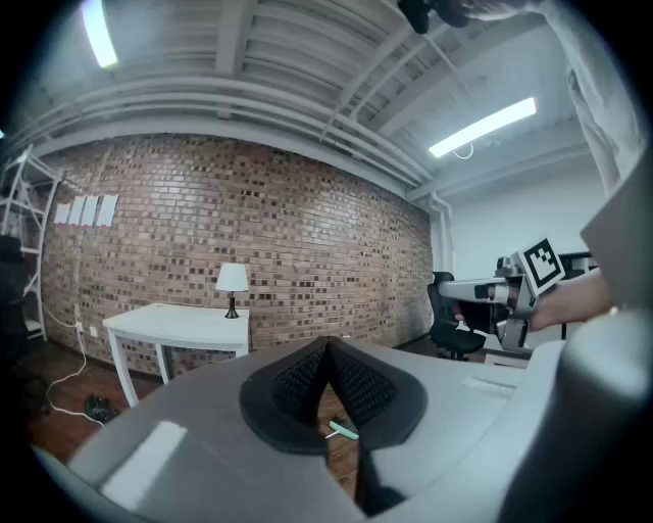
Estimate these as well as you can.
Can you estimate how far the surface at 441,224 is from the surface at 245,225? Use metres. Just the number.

2.92

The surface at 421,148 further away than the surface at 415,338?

no

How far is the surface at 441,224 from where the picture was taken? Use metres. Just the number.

2.28

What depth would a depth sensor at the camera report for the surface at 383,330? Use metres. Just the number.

1.87

